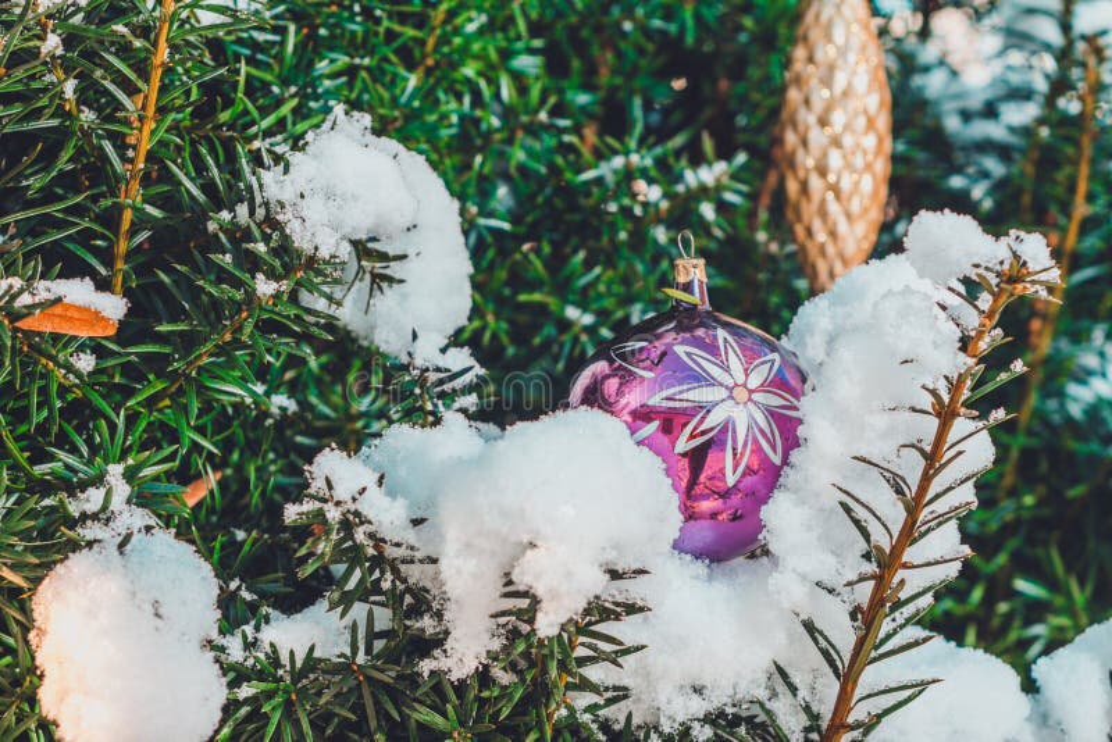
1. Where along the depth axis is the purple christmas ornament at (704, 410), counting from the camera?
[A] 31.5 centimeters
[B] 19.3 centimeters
A
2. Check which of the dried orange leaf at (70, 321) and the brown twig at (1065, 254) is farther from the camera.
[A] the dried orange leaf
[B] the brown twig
B
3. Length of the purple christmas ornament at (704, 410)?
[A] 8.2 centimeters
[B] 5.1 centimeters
A
